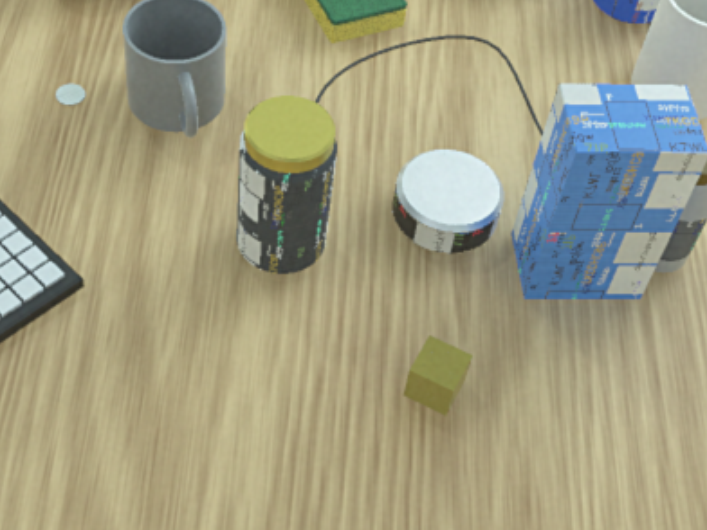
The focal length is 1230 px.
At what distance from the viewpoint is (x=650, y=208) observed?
2.829ft

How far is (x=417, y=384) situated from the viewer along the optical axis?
862 millimetres

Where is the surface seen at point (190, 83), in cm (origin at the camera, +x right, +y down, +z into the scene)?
(-12.7, -14.1, 95.1)

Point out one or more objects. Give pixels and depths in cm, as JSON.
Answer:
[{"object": "box", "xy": [606, 190], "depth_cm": 84.3}]

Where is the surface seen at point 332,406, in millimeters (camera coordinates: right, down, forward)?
(-15, 100, 870)

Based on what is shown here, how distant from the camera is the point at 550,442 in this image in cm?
86.9

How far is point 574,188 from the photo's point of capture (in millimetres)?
838

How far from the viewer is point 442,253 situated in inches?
37.88

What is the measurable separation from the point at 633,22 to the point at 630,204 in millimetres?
343

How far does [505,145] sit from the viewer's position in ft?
3.408

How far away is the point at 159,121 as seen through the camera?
1004 mm

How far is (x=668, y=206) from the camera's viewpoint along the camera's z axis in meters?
0.862
